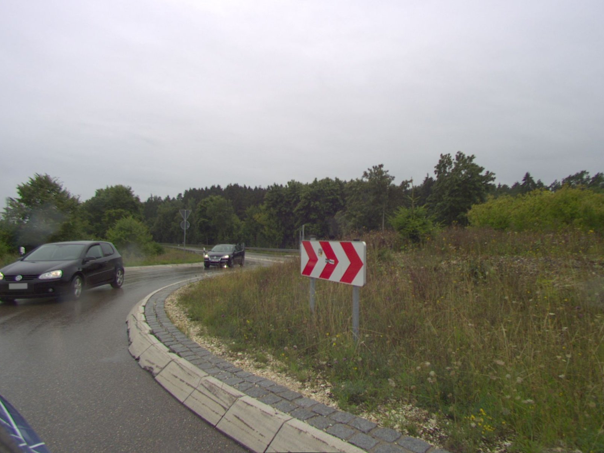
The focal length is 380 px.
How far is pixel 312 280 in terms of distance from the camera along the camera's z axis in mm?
7534

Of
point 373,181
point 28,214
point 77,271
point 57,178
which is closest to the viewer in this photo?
point 77,271

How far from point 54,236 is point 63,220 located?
1.18m

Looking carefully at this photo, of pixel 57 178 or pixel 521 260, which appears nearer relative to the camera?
pixel 521 260

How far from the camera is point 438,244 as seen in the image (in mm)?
7671

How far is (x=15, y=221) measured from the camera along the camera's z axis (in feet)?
73.6

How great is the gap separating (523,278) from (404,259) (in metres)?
2.18

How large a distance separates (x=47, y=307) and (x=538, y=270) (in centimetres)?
961

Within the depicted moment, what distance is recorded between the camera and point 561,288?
449cm

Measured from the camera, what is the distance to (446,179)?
4223cm

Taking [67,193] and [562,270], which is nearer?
[562,270]

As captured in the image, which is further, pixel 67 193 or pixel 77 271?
pixel 67 193

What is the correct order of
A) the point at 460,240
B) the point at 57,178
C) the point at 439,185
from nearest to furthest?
1. the point at 460,240
2. the point at 57,178
3. the point at 439,185

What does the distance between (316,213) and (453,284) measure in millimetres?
52038

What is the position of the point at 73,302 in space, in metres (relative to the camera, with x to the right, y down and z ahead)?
(-5.43, 1.75, 9.01)

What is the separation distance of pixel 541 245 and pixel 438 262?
2.22 m

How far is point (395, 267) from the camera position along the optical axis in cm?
420

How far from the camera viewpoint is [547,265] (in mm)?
6062

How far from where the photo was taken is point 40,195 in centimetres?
2214

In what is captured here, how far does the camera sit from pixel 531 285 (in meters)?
5.16

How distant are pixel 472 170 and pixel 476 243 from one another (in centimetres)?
3405

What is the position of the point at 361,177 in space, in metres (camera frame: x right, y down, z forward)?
(8.08, -6.37, 50.71)

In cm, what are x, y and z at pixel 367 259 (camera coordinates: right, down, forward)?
(76, 37, 433)
